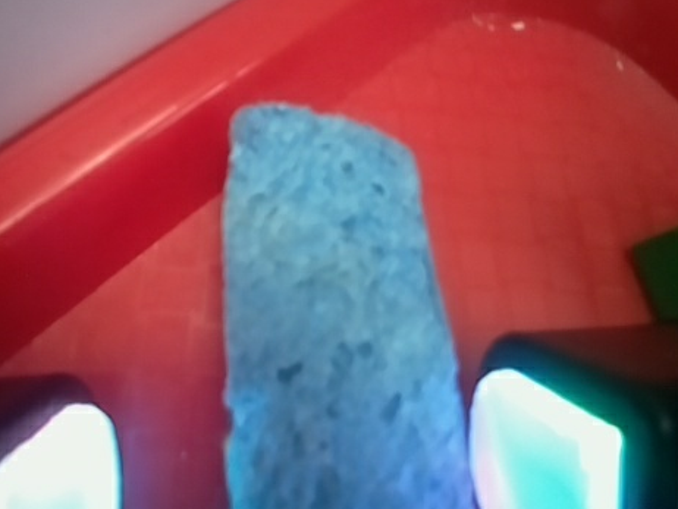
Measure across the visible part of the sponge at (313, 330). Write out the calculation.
True size: about 2.6 cm
Edges: (225, 332), (449, 327)
Size in the image = sqrt((449 - 225)^2 + (332 - 327)^2) = 224 px
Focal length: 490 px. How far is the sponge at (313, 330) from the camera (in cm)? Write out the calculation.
Distance = focal length * true size / size in the image = 490 * 2.6 / 224 = 5.7 cm
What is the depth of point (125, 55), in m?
0.072
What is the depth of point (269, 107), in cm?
6.6
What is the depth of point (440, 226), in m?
0.082
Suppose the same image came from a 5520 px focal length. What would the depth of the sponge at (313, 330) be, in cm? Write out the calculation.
Distance = focal length * true size / size in the image = 5520 * 2.6 / 224 = 64.1 cm
